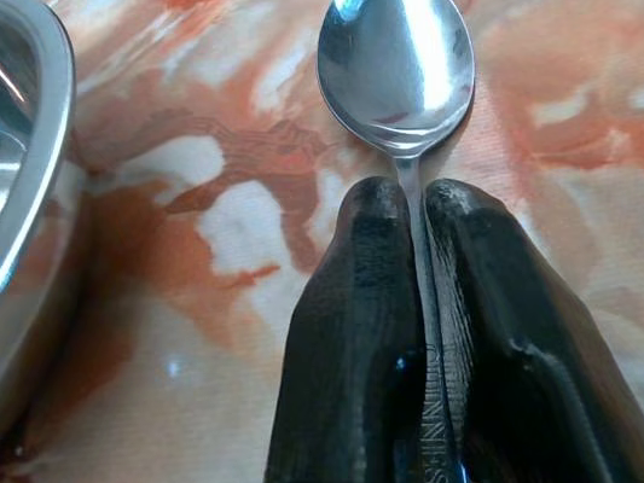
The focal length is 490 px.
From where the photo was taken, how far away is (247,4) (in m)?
0.18

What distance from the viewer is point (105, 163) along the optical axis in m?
0.15

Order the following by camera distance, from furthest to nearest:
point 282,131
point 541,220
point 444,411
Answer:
point 282,131
point 541,220
point 444,411

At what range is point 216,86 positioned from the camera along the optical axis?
0.15m

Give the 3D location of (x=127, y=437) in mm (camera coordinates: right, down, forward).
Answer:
(-38, 39, 100)

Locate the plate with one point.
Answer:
(9,179)

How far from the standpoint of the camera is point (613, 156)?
0.10 meters

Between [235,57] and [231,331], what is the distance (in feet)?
0.32

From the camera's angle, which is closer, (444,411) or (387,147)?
(444,411)

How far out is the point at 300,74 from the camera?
14.6cm

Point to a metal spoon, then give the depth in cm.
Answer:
(398, 56), 11.3 cm

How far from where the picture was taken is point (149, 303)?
11.6cm

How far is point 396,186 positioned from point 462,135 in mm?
35

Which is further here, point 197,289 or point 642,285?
point 197,289

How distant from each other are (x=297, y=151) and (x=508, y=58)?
61 millimetres

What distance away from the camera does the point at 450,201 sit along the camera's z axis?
0.267 ft

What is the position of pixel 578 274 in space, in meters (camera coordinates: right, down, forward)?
(0.051, 0.007, 0.093)

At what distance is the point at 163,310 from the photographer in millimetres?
114

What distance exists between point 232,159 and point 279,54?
4.4cm
